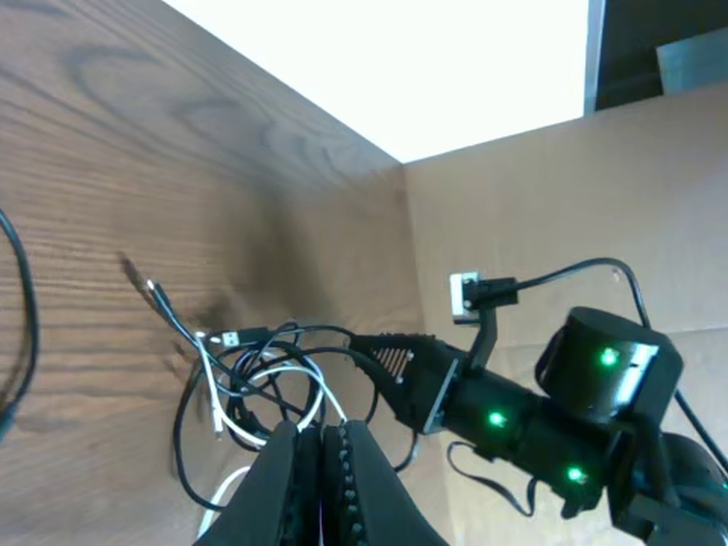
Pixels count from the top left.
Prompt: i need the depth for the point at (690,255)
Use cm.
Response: It's about 88.3 centimetres away.

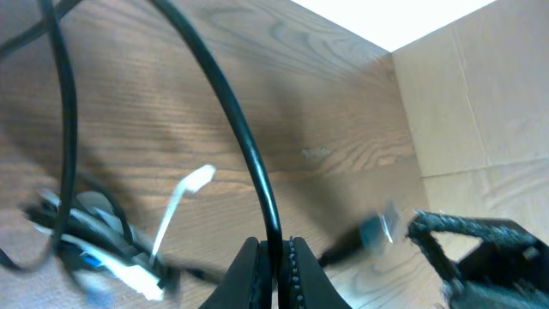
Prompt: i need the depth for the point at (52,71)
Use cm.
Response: It's about 24.4 centimetres away.

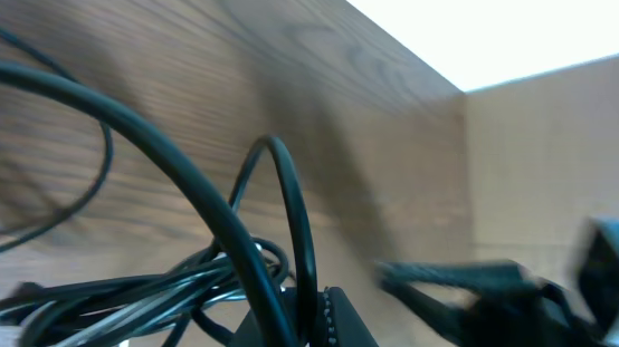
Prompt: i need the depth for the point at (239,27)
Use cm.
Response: It's about 38.5 centimetres away.

